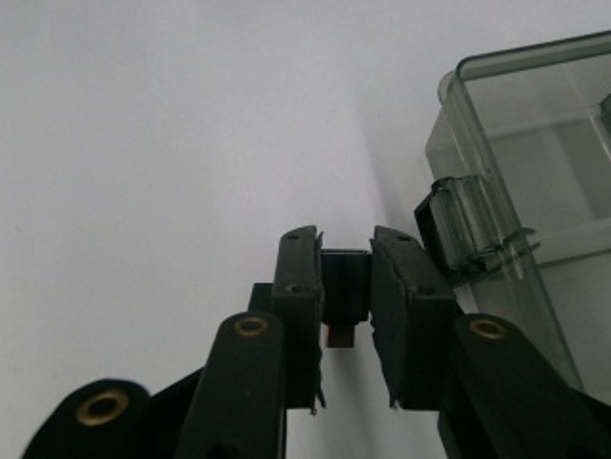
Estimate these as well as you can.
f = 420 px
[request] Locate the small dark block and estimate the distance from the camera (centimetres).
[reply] (x=342, y=287), 9.1 cm
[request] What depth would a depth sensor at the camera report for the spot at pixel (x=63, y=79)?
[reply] 16.3 cm.
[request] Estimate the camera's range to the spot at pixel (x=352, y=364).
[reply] 12.4 cm.
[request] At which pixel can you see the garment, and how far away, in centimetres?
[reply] Garment not found.
